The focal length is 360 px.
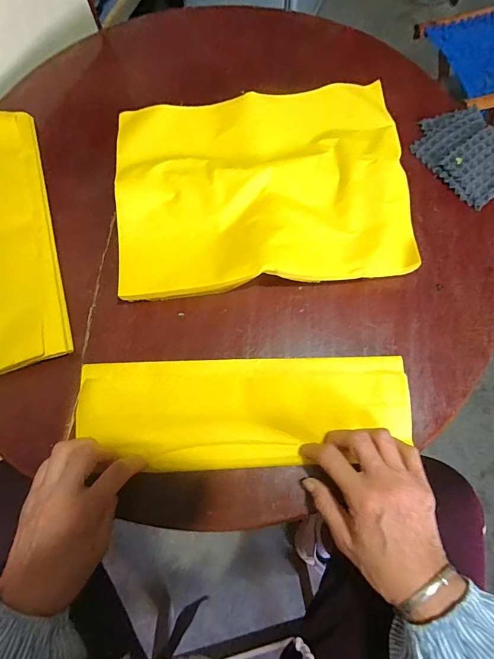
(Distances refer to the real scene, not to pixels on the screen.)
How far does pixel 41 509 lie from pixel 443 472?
0.399 meters

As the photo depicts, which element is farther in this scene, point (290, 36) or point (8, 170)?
point (290, 36)

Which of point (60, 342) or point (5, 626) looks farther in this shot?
point (60, 342)

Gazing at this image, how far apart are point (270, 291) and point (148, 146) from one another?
24.0 centimetres

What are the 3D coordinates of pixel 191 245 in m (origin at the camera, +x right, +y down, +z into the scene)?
(-0.065, -0.099, 0.428)

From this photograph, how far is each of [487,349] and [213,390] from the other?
32.0 centimetres

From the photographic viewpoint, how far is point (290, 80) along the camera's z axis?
0.568 m

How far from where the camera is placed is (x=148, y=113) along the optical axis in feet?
1.578

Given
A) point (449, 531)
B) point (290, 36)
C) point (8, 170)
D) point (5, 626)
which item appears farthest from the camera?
point (290, 36)

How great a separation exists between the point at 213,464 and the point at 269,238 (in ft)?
0.853

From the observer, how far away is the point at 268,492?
379 mm

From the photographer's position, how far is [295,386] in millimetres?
389

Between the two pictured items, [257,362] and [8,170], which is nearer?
[257,362]

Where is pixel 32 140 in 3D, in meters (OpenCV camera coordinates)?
(-0.294, -0.259, 0.497)

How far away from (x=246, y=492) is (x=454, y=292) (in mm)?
336

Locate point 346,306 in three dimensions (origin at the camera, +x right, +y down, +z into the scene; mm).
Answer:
(121, -28, 441)

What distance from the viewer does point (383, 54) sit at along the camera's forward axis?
514 mm

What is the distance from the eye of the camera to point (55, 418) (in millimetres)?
407

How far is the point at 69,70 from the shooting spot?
0.552 metres

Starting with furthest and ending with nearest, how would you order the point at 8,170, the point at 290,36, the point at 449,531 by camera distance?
1. the point at 290,36
2. the point at 8,170
3. the point at 449,531

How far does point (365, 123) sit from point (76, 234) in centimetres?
39.6

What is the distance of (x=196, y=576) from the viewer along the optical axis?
77.7 centimetres

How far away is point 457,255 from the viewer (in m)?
0.451
